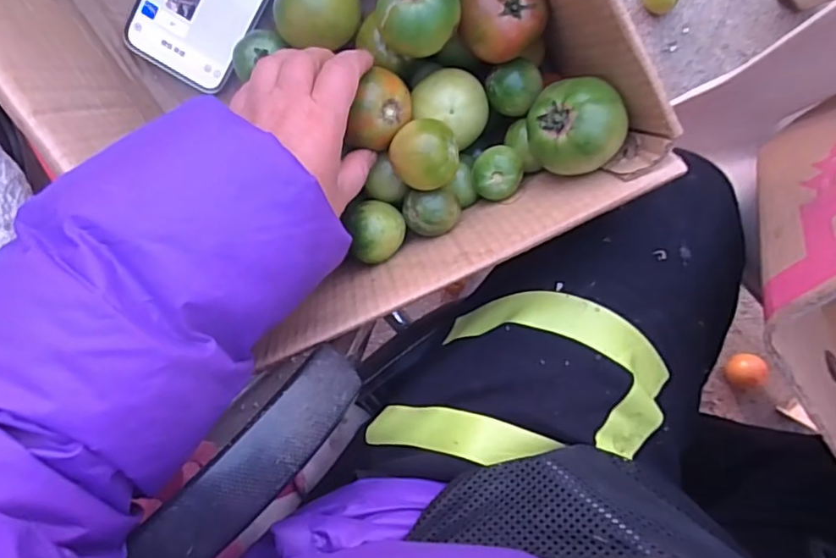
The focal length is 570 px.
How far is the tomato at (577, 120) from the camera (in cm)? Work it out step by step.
Edges: (526, 126), (629, 126)
Real span ≈ 6.2 cm
Span in pixels = 629 − 526 = 103 px
Depth = focal length × real span ÷ span in pixels = 570 × 6.2 ÷ 103 = 34.3 cm
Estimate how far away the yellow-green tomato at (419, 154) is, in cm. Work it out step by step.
Edges: (423, 118), (423, 191)
Real span ≈ 4.6 cm
Span in pixels = 191 − 118 = 73 px
Depth = focal length × real span ÷ span in pixels = 570 × 4.6 ÷ 73 = 35.9 cm
